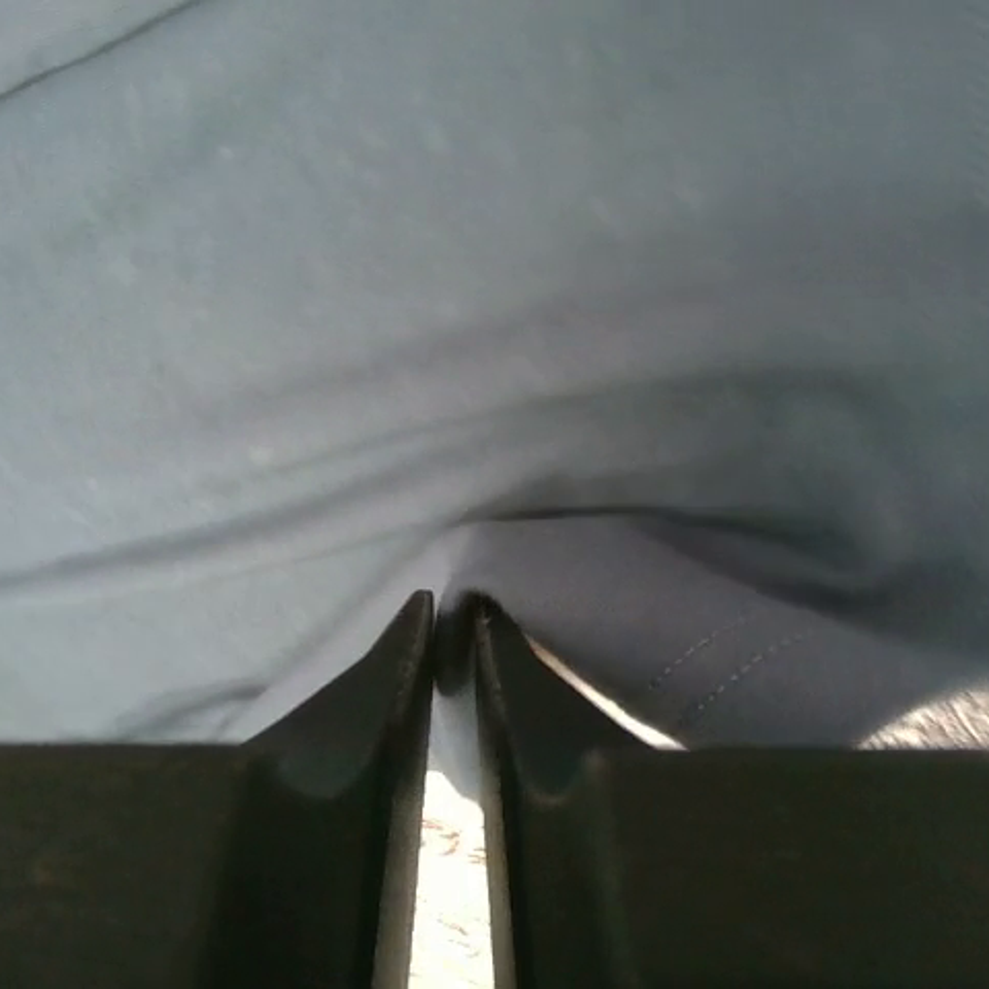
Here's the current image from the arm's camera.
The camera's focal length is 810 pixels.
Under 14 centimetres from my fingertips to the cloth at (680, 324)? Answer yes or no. yes
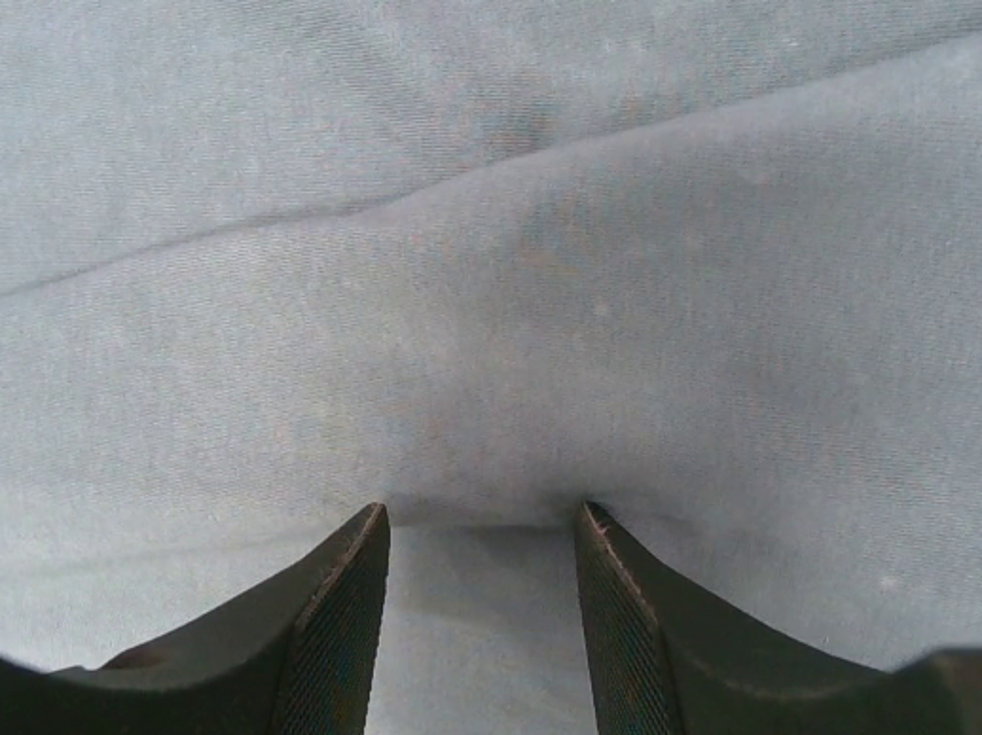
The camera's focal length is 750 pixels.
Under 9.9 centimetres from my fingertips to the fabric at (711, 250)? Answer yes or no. yes
